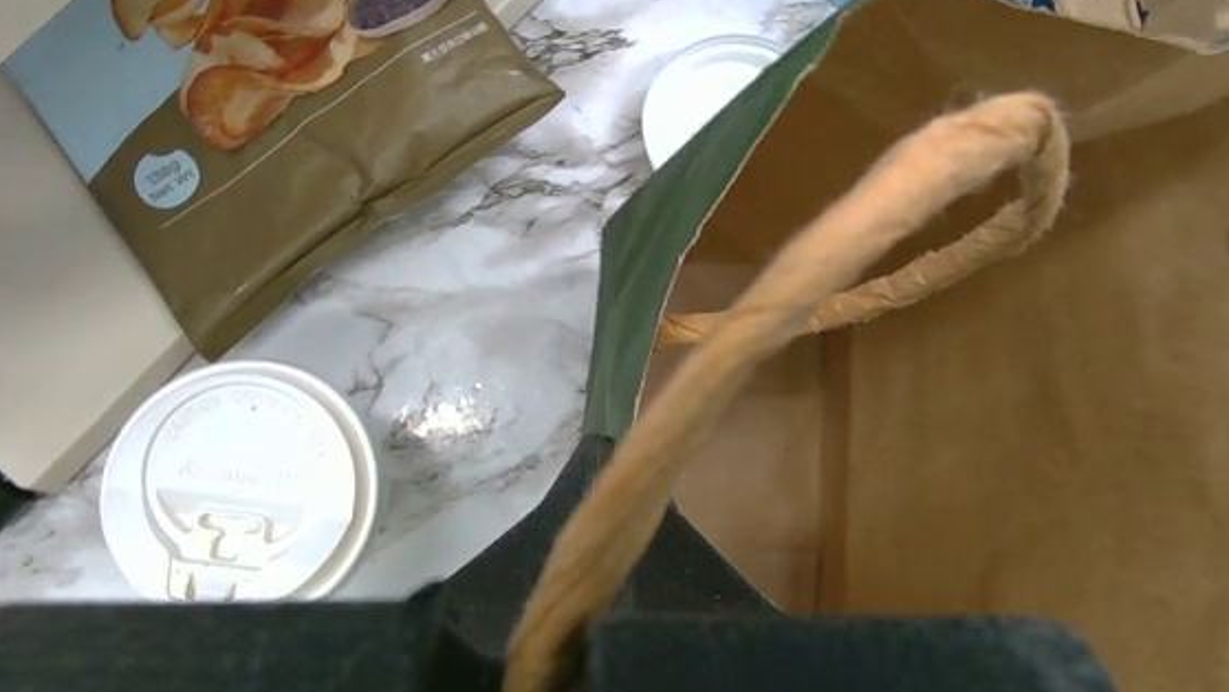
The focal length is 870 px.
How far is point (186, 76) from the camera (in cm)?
37.1
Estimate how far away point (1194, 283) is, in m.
0.192
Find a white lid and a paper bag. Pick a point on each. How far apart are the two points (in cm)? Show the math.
White lid: at (241, 485), depth: about 27.9 cm
Paper bag: at (1097, 437), depth: about 21.3 cm
Gap across the image: about 24.6 cm
Depth gap = 27.9 - 21.3 = 6.6 cm
Total distance = sqrt(gap across the image^2 + depth gap^2) = sqrt(24.6^2 + 6.6^2) = 25.5 cm
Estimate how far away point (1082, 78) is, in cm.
17.7
